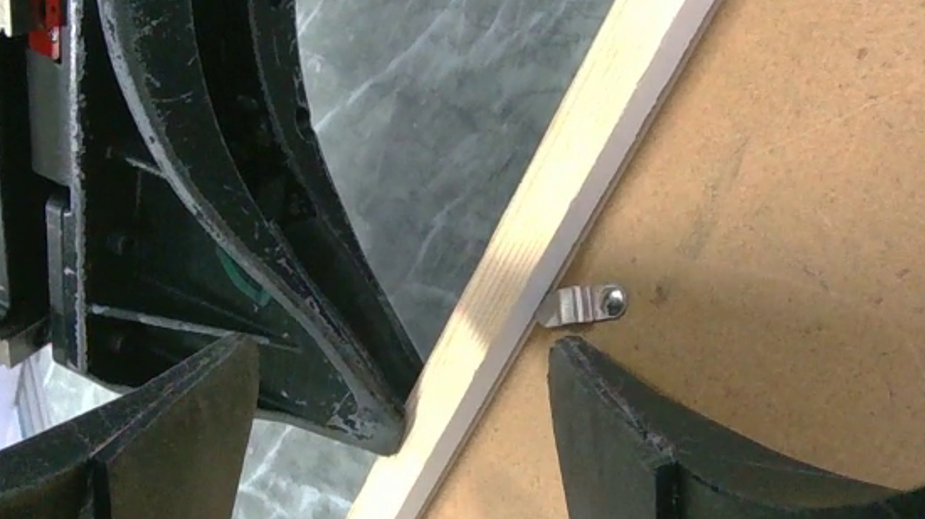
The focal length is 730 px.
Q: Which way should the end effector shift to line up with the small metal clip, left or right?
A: Right.
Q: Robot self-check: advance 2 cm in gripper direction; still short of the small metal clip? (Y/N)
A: N.
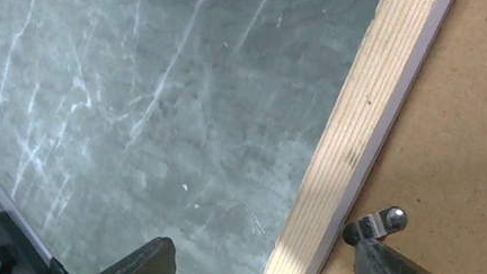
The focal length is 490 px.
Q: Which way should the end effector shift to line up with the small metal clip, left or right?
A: Right.
